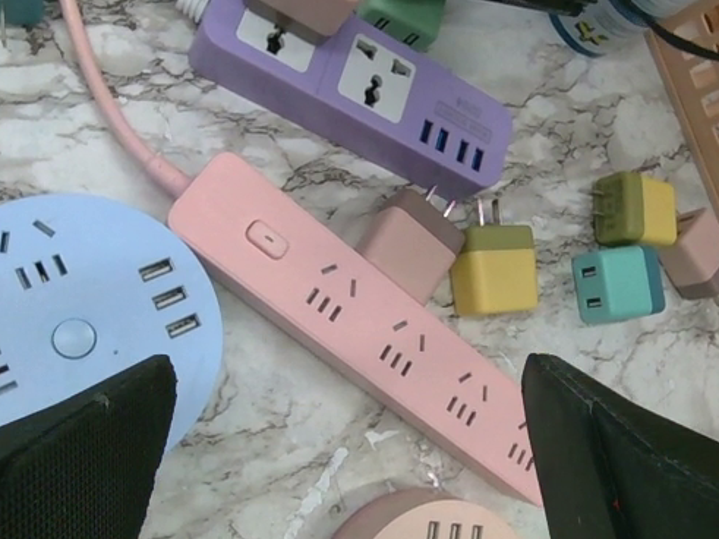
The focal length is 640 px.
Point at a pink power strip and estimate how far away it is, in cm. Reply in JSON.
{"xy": [289, 267], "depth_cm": 26.9}
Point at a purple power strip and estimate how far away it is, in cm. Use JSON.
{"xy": [353, 87], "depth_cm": 29.2}
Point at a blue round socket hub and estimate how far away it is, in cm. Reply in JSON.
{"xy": [60, 292], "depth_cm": 22.8}
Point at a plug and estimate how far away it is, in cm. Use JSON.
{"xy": [495, 265], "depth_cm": 32.1}
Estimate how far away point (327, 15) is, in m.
0.259
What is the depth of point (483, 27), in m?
0.371
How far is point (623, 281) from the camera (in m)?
0.360
